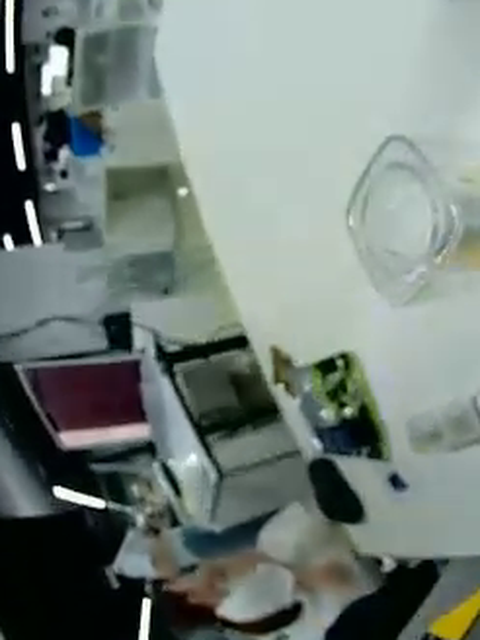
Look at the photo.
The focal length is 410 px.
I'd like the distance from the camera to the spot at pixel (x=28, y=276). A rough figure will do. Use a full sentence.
As far as I can tell, the spot at pixel (x=28, y=276) is 4.1 m from the camera.
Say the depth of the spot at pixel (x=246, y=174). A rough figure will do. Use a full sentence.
The spot at pixel (x=246, y=174) has a depth from the camera of 0.5 m.
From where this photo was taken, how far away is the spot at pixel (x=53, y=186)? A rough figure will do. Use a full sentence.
The depth of the spot at pixel (x=53, y=186) is 4.4 m.
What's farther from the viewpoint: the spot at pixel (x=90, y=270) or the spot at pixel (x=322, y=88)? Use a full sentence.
When the spot at pixel (x=90, y=270) and the spot at pixel (x=322, y=88) are compared by camera distance, the farther is the spot at pixel (x=90, y=270).
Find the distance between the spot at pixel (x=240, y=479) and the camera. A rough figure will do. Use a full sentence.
The spot at pixel (x=240, y=479) is at a depth of 1.8 m.
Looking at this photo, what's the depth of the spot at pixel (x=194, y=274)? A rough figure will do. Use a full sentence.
In this image, the depth of the spot at pixel (x=194, y=274) is roughly 3.5 m.
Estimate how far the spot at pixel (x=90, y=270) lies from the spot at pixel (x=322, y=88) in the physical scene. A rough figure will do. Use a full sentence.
Between the spot at pixel (x=322, y=88) and the spot at pixel (x=90, y=270), the distance is 3.9 m.
